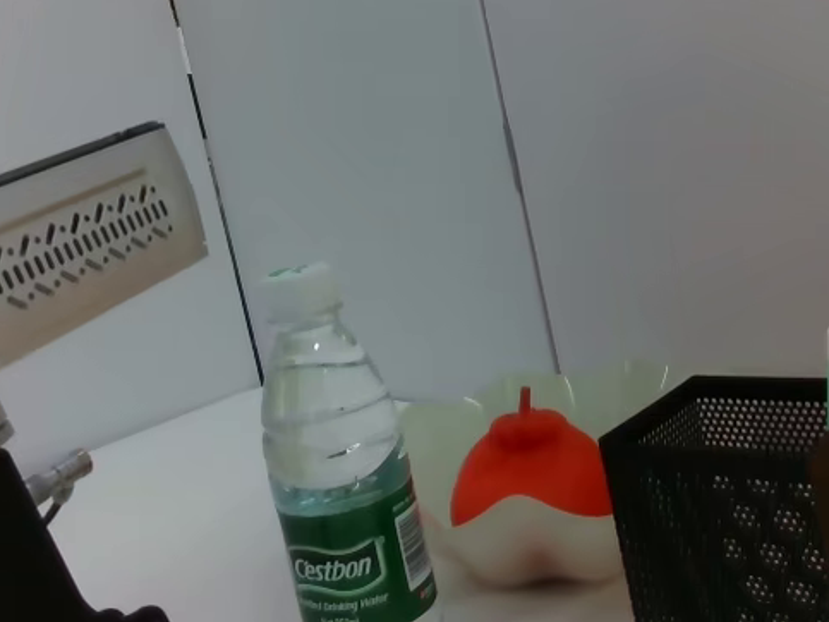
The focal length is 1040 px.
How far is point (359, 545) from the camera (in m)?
0.423
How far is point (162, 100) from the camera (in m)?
0.982
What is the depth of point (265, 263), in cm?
97.7
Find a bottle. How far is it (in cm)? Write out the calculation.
Location: (338, 488)
Endpoints: (267, 464), (403, 435)
Apparent size = √((403 - 267)² + (464 - 435)²) = 139 px
True size ≈ 5.8 cm
Distance from the camera = focal length · true size / apparent size = 1040 · 5.8 / 139 = 43.4 cm
